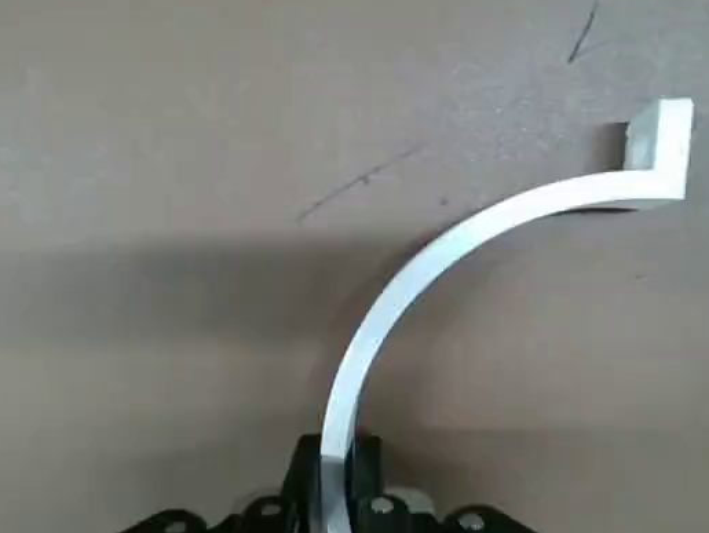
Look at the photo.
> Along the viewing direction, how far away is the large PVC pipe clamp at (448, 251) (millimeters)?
137 millimeters.
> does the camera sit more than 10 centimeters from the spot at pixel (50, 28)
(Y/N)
Y.
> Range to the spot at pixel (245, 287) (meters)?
0.158 meters.
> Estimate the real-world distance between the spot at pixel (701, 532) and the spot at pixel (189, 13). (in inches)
8.3 inches.
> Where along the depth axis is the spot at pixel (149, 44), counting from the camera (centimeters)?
15.4 centimeters.
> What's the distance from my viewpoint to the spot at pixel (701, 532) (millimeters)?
150 millimeters.
